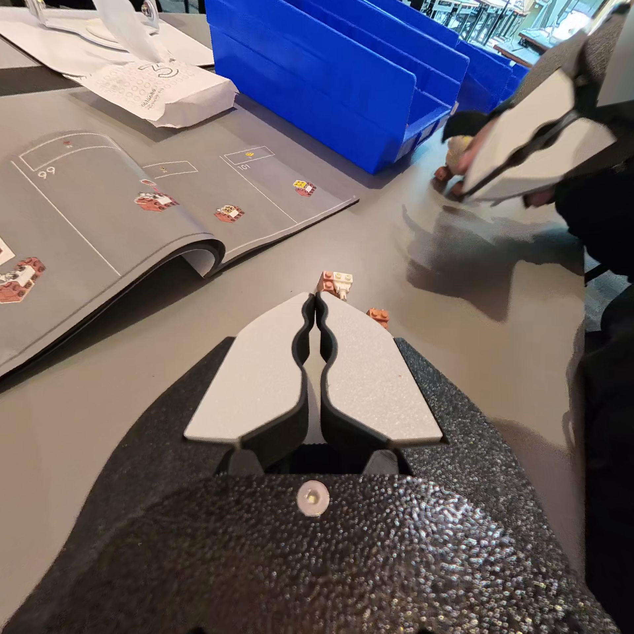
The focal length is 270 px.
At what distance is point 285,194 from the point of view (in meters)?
0.27

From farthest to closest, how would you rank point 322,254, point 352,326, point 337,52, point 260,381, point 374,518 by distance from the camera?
1. point 337,52
2. point 322,254
3. point 352,326
4. point 260,381
5. point 374,518

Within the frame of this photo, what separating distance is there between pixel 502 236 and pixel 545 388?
0.672 feet

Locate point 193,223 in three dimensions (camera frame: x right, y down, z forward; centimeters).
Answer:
(-8.0, -6.0, 17.1)

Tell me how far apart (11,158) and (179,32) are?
0.42 meters

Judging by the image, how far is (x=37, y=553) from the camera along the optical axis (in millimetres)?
106

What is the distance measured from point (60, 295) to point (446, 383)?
0.607ft

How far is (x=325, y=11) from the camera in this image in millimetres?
407

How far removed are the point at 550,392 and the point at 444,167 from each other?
305 mm

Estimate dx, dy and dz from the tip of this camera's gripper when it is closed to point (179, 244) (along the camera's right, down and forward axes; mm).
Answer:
(-79, -31, 11)

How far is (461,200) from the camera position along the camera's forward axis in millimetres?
362

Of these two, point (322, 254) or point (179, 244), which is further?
point (322, 254)

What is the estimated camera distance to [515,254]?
1.066 feet

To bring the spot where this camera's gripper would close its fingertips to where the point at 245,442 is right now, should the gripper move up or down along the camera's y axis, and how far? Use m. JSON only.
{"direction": "down", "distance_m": 0.040}

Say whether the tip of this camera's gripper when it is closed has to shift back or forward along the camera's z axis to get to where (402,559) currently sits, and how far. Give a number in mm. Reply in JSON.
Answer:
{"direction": "back", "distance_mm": 101}

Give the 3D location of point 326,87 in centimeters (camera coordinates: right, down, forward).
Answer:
(1.0, -25.5, 29.5)

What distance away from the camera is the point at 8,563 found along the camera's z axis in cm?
10.3

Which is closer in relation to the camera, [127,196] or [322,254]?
[127,196]

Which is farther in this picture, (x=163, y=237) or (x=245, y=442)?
(x=163, y=237)

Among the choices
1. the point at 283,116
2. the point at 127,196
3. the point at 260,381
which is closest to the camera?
the point at 260,381

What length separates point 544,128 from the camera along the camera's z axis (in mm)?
184

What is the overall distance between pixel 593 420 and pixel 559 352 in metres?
0.06

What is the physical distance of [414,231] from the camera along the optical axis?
29.4 centimetres

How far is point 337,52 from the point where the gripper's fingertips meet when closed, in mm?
282

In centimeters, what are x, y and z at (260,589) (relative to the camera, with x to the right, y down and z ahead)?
(-0.8, 4.0, 3.9)

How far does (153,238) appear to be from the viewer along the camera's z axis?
153 millimetres

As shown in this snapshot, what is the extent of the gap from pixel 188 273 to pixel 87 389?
3.60 inches
